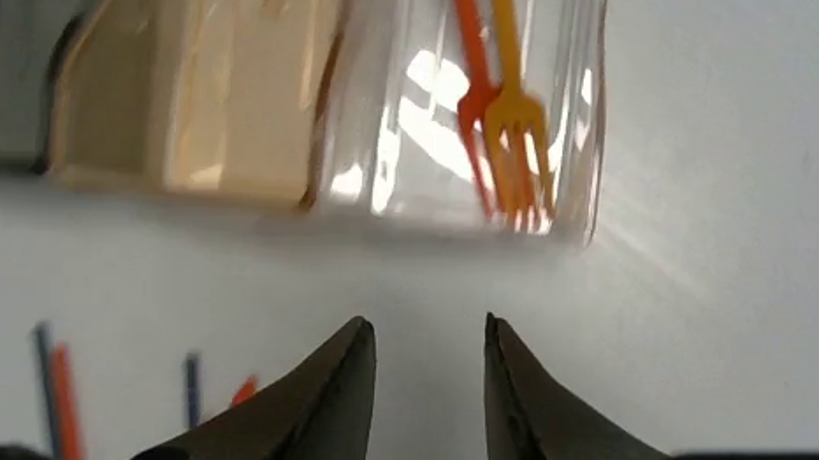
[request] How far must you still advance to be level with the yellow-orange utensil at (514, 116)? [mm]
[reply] 118 mm
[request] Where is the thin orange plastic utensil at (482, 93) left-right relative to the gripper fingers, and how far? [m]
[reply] right 0.014 m
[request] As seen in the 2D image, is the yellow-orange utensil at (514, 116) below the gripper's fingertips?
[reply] no
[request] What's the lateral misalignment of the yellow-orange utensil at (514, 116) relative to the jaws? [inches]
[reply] right 1.0 in
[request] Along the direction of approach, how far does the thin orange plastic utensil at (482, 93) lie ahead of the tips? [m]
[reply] 0.123 m
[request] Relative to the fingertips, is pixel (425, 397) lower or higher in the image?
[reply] lower
